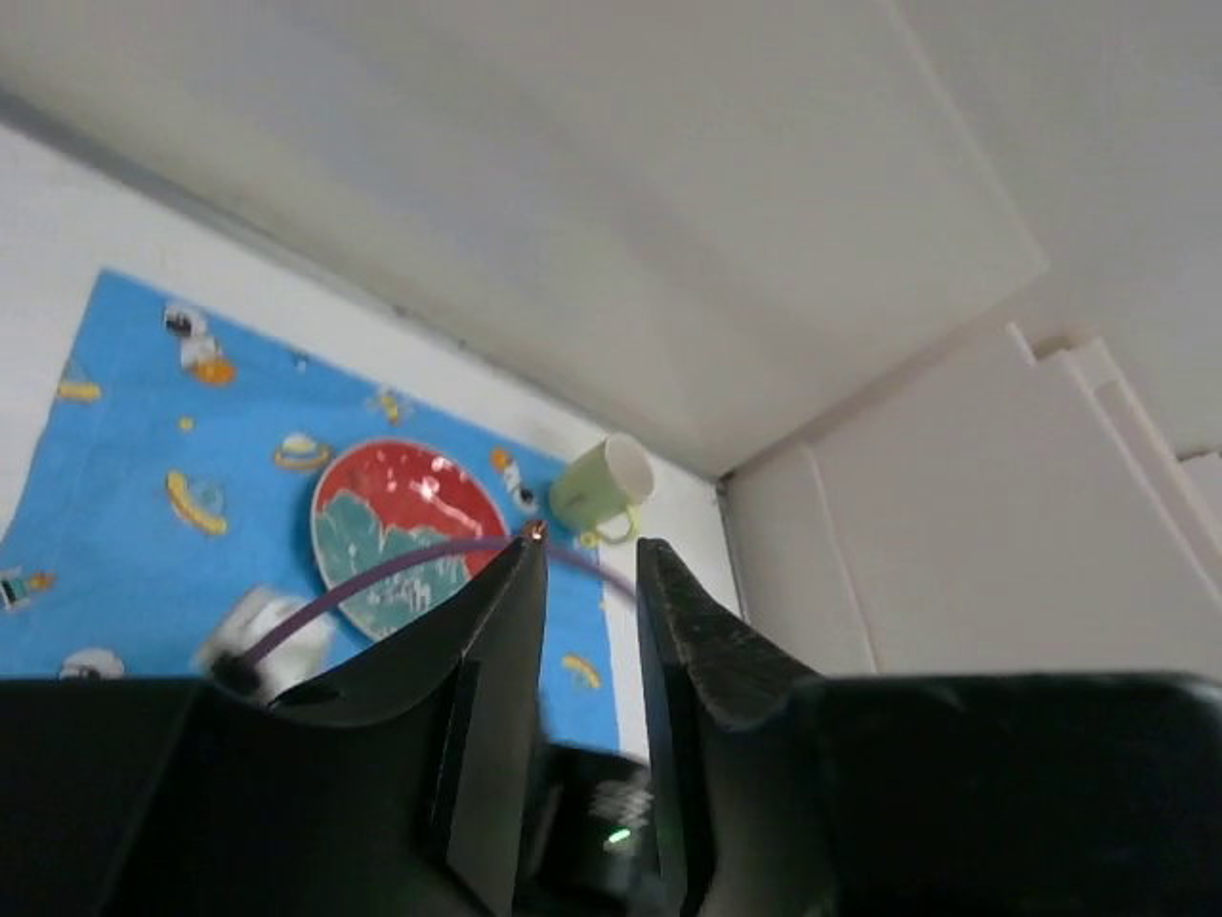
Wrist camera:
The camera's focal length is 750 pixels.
In reality, the pale green cup is 9.7 centimetres wide.
Between the plate and the pale green cup, the one that comes first in depth is the plate.
